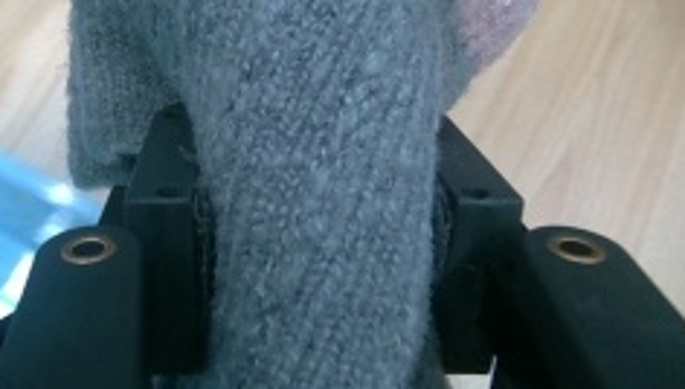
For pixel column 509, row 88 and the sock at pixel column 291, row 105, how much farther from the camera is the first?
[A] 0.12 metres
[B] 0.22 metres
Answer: [B]
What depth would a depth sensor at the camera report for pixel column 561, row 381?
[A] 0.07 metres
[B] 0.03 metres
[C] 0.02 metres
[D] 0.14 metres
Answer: [A]
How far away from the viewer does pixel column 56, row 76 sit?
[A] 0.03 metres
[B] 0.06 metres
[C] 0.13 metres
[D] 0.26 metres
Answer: [D]
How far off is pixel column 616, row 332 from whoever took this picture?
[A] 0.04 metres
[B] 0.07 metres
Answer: [B]
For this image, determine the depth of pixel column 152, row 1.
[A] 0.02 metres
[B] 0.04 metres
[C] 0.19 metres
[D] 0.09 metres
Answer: [D]
